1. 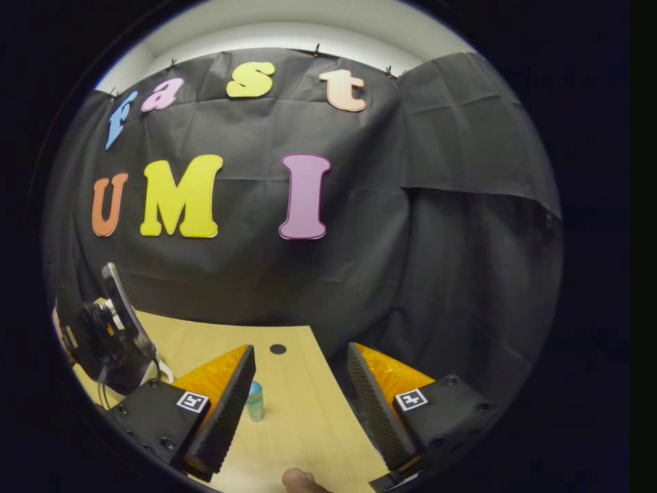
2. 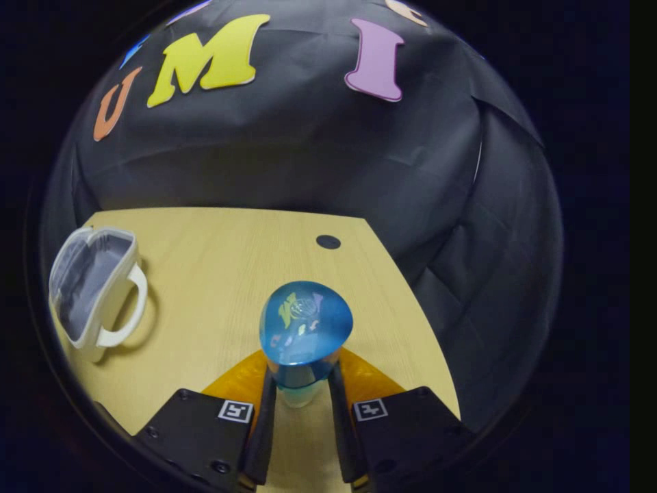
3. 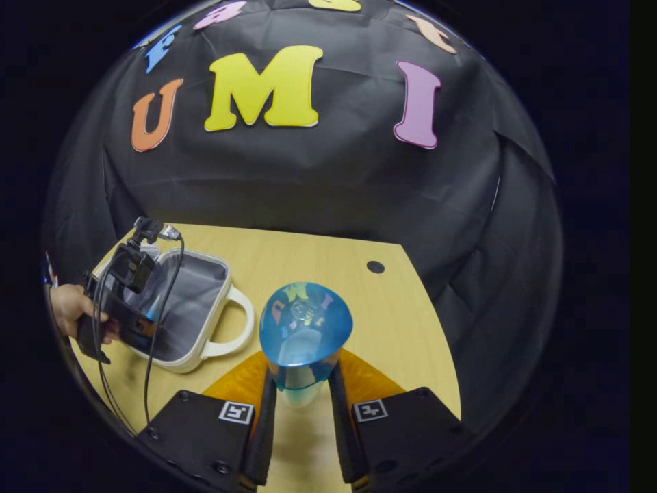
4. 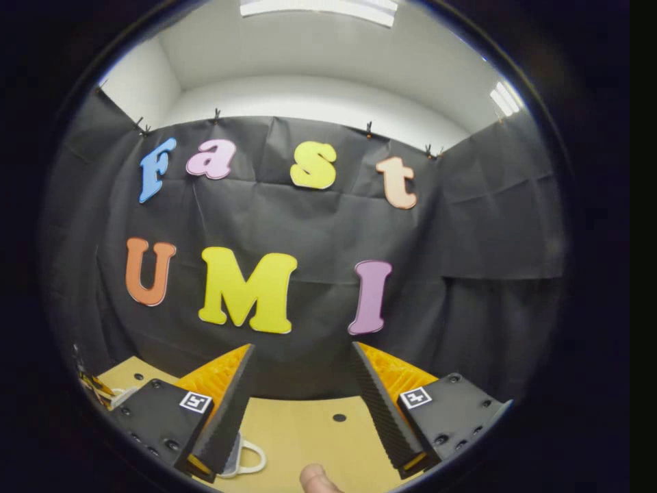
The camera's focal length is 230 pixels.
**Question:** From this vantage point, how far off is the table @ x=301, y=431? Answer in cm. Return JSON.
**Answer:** {"value_cm": 50.1}

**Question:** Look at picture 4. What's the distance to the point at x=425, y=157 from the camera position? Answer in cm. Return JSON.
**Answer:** {"value_cm": 107.6}

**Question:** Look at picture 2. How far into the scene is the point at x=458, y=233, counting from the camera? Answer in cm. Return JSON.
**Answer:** {"value_cm": 83.0}

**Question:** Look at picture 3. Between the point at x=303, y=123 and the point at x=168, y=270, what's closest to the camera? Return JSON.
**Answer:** {"value": "point at x=168, y=270"}

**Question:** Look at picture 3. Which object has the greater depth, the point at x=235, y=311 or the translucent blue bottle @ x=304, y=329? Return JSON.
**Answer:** {"value": "point at x=235, y=311"}

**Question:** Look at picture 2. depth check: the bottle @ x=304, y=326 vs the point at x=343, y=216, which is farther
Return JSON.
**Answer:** {"value": "point at x=343, y=216"}

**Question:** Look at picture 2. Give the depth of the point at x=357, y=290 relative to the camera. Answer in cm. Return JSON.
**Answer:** {"value_cm": 38.6}

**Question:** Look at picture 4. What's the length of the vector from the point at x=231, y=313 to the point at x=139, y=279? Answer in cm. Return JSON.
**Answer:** {"value_cm": 48.2}

